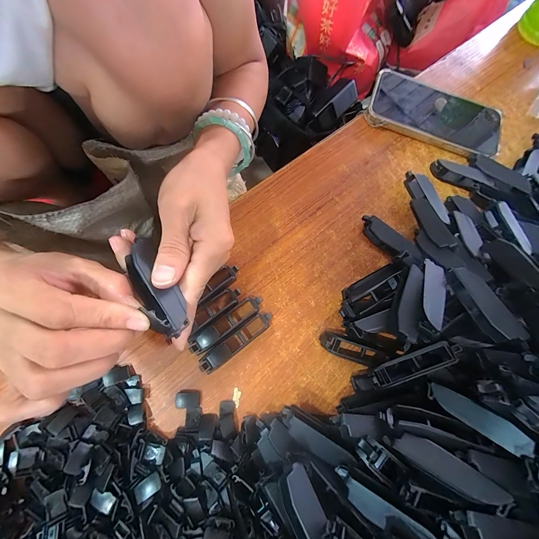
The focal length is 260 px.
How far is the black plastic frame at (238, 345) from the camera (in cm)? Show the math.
Opposite edges: (200, 369), (270, 316)
Real size across the line of sight: about 8.2 cm
Size in pixels = sqrt((270 - 200)^2 + (369 - 316)^2) = 88 px
Distance = focal length * real size / size in pixels = 260 * 8.2 / 88 = 24.2 cm
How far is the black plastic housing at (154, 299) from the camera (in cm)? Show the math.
Opposite edges: (131, 245), (179, 336)
Real size across the line of sight: about 6.5 cm
Size in pixels = sqrt((179 - 131)^2 + (336 - 245)^2) = 103 px
Distance = focal length * real size / size in pixels = 260 * 6.5 / 103 = 16.4 cm
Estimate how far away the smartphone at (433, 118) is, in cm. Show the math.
Opposite edges: (372, 94), (500, 138)
Real size across the line of sight: about 17.0 cm
Size in pixels = sqrt((500 - 372)^2 + (138 - 94)^2) = 135 px
Distance = focal length * real size / size in pixels = 260 * 17.0 / 135 = 32.7 cm
